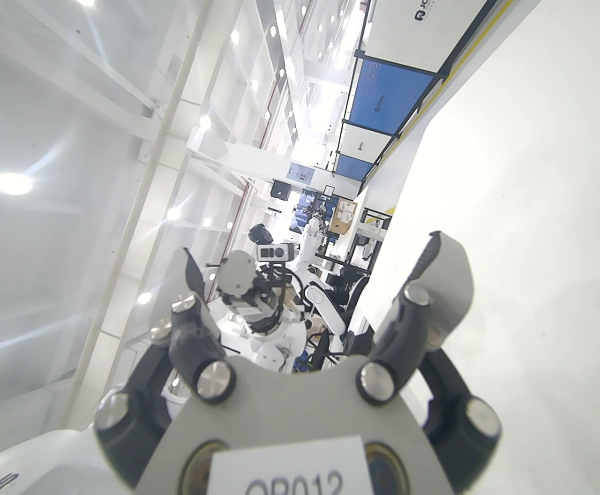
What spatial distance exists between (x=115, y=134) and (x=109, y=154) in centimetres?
28.4

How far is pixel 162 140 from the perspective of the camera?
3338 mm

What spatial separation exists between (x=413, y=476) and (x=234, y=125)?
5102 millimetres

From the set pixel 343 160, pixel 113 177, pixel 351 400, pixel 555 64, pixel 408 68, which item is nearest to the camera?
pixel 351 400

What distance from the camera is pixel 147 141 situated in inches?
127.36

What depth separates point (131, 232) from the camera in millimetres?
3310

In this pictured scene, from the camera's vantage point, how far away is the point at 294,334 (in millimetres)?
381

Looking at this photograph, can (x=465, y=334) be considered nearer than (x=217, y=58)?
Yes

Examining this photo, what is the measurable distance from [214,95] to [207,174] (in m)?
1.393

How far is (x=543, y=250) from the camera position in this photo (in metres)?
0.181

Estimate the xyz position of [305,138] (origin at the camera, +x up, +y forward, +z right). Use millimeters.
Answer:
(2445, 5421, -202)

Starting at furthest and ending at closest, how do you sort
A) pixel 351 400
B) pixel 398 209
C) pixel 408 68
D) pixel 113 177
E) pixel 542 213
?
pixel 113 177 → pixel 408 68 → pixel 398 209 → pixel 542 213 → pixel 351 400

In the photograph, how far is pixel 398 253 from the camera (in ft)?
1.576

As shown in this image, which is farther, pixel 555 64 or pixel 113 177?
pixel 113 177

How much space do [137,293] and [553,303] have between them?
4529 millimetres

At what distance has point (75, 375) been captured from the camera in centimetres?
317.9

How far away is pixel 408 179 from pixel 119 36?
3957mm

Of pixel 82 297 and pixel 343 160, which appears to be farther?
pixel 343 160

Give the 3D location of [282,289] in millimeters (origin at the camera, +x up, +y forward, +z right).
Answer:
(-100, 362, -52)

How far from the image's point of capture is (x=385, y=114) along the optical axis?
3.110 meters

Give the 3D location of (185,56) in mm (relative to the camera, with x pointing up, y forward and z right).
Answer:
(2708, 3215, -1960)

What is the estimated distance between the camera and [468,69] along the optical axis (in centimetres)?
189.1

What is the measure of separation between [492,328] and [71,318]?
15.894 feet
